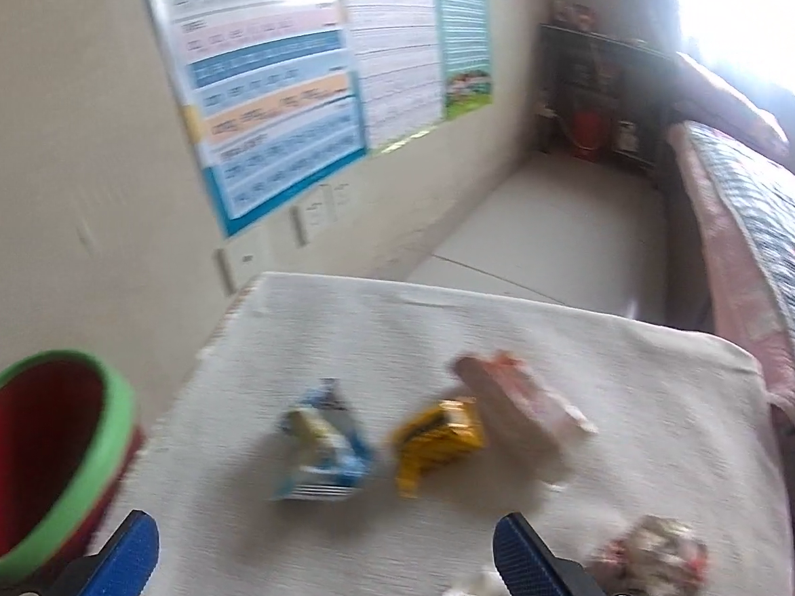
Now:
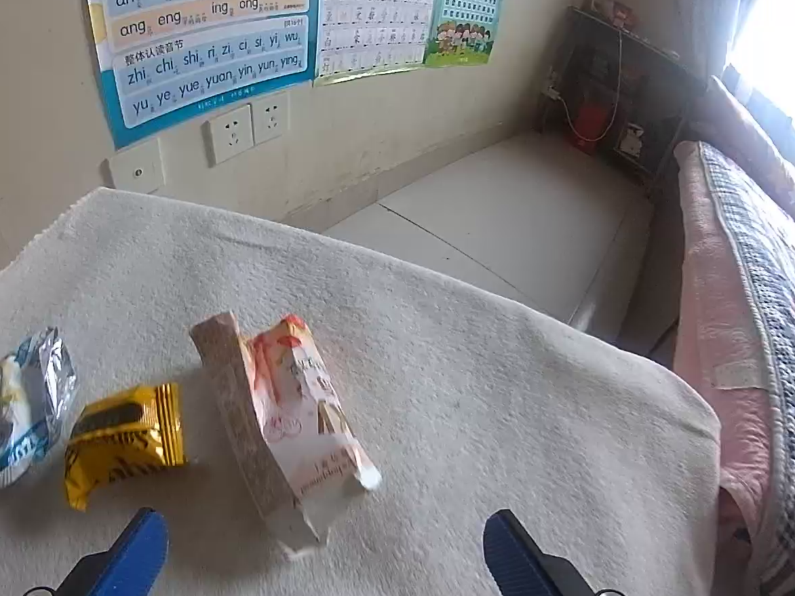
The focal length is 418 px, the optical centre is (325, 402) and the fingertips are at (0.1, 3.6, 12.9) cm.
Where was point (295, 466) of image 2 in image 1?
[556, 428]
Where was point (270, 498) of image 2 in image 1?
[537, 453]
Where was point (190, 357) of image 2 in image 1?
[435, 388]
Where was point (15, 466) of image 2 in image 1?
[353, 477]
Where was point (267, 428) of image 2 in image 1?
[529, 411]
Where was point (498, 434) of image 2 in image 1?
[630, 400]
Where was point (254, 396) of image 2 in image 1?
[511, 396]
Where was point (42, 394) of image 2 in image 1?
[348, 425]
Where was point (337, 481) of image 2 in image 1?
[576, 432]
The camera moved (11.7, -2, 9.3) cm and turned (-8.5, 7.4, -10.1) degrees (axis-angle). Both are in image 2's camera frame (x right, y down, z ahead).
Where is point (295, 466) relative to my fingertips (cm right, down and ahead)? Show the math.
In image 1: (556, 428)
Lens distortion: too large to triangulate
Depth ≈ 15.0 cm
Right of the camera = (x - centre x) · depth / focal length = (295 - 325) · 15.0 / 418 = -1.1 cm
Down from the camera = (y - centre y) · depth / focal length = (466 - 402) · 15.0 / 418 = 2.3 cm
Offset = (right, down, depth) - fingertips = (-1.1, 2.3, 15.0) - (0.1, 3.6, 12.9) = (-1.2, -1.3, 2.1) cm
Between the fingers? no
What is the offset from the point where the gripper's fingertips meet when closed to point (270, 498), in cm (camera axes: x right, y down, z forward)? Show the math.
In image 1: (537, 453)
Lens distortion: too large to triangulate
Depth ≈ 15.5 cm
Right of the camera = (x - centre x) · depth / focal length = (270 - 325) · 15.5 / 418 = -2.0 cm
Down from the camera = (y - centre y) · depth / focal length = (498 - 402) · 15.5 / 418 = 3.6 cm
Offset = (right, down, depth) - fingertips = (-2.0, 3.6, 15.5) - (0.1, 3.6, 12.9) = (-2.1, 0.0, 2.6) cm
Between the fingers? no
